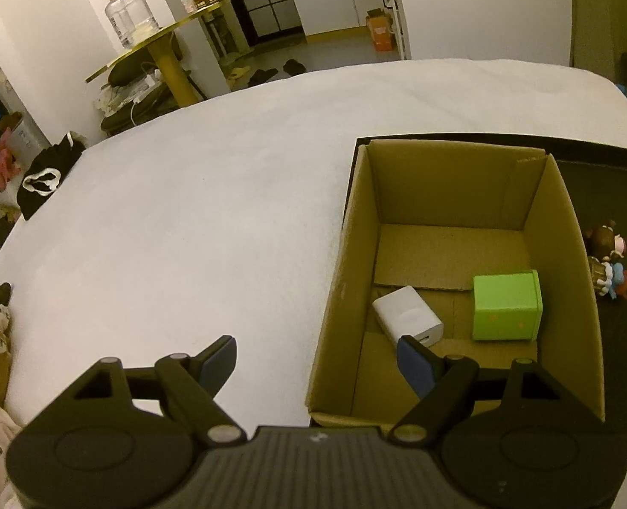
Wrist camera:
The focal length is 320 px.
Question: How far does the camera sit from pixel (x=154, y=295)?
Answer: Roughly 338mm.

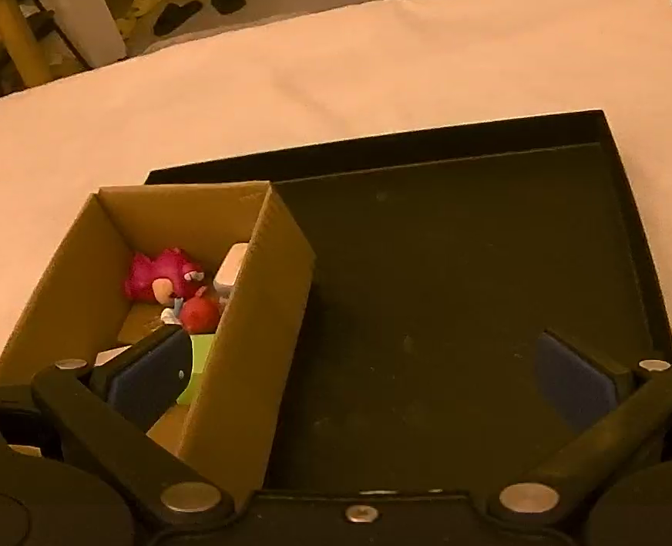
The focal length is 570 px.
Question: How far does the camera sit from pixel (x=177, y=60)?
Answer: Roughly 767mm.

